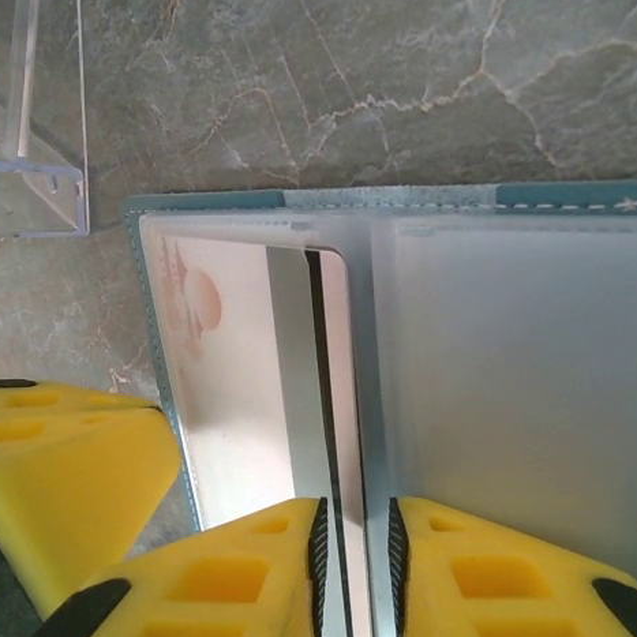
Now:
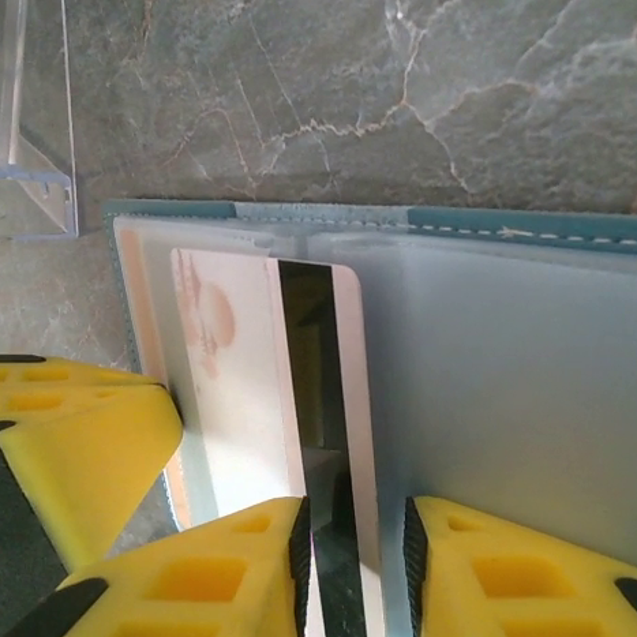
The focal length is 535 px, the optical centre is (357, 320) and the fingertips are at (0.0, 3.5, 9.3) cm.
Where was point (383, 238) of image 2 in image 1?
[460, 220]
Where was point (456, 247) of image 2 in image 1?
[545, 226]
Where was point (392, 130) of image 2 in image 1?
[465, 102]
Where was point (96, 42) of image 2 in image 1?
[115, 24]
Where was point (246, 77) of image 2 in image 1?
[291, 52]
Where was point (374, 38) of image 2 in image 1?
[447, 2]
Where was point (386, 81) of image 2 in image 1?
[461, 48]
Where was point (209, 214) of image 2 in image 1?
[252, 205]
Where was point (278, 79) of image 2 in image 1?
[330, 53]
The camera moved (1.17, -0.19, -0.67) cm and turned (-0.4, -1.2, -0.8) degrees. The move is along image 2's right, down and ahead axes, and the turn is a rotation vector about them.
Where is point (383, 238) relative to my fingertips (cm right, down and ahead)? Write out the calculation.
In image 1: (460, 220)
Lens distortion: small
With the camera's turn undone = (460, 220) rotated by (0.4, 1.2, 0.8) degrees = (473, 217)
Parallax in x = 473 - 383 = 90 px
Pixels from centre = 473 - 357 = 116 px
Depth = (focal length * move right - pixels from centre * move ahead) / parallax = (535 * 1.17 - 116 * (-0.67)) / 90 = (625.95 - (-77.72)) / 90 = 703.67 / 90 = 7.8 cm
Right of the camera = (x - centre x) * depth / focal length = (383 - 357) * 7.8 / 535 = 0.4 cm
Down from the camera = (y - centre y) * depth / focal length = (238 - 320) * 7.8 / 535 = -1.2 cm
Offset = (right, down, depth) - fingertips = (0.4, -1.2, 7.8) - (0.0, 3.5, 9.3) = (0.4, -4.7, -1.5) cm
Would the fingertips close on that exact spot? no
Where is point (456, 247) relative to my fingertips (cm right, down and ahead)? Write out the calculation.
In image 1: (545, 226)
Lens distortion: small
With the camera's turn undone = (545, 226) rotated by (0.4, 1.2, 0.8) degrees = (559, 224)
Parallax in x = 559 - 456 = 103 px
Pixels from centre = 559 - 357 = 202 px
Depth = (focal length * move right - pixels from centre * move ahead) / parallax = (535 * 1.17 - 202 * (-0.67)) / 103 = (625.95 - (-135.34)) / 103 = 761.29 / 103 = 7.4 cm
Right of the camera = (x - centre x) * depth / focal length = (456 - 357) * 7.4 / 535 = 1.4 cm
Down from the camera = (y - centre y) * depth / focal length = (247 - 320) * 7.4 / 535 = -1.0 cm
Offset = (right, down, depth) - fingertips = (1.4, -1.0, 7.4) - (0.0, 3.5, 9.3) = (1.4, -4.5, -1.9) cm
Would the fingertips close on that exact spot? no
